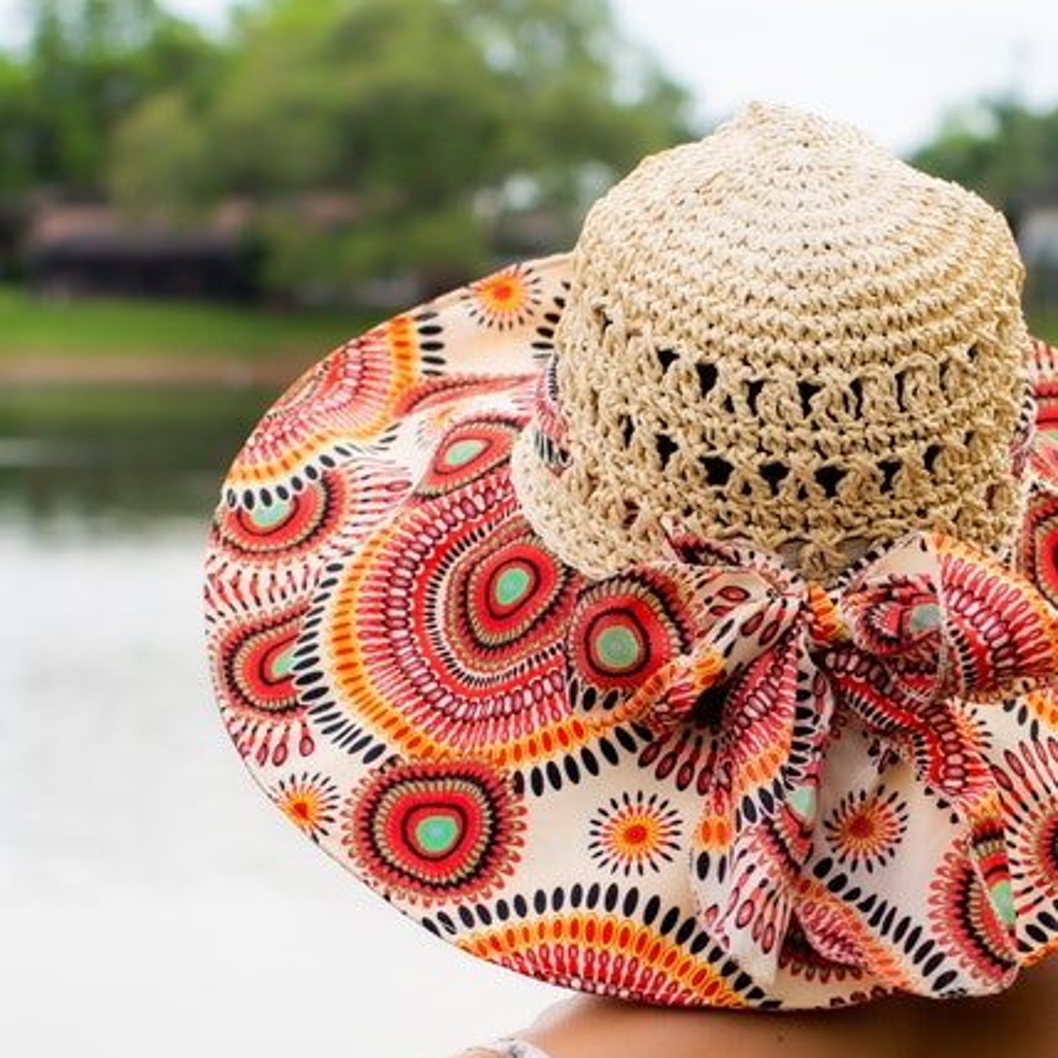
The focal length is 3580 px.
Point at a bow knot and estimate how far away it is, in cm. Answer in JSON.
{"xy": [807, 698], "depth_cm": 138.1}
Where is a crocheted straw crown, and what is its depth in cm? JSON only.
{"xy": [782, 357], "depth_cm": 135.0}
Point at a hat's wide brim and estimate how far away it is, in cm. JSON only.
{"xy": [614, 814], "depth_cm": 138.5}
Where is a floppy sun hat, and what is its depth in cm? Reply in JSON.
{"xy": [747, 604], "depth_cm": 136.3}
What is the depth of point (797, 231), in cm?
136.6
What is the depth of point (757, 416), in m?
1.344
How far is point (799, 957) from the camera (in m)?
1.361
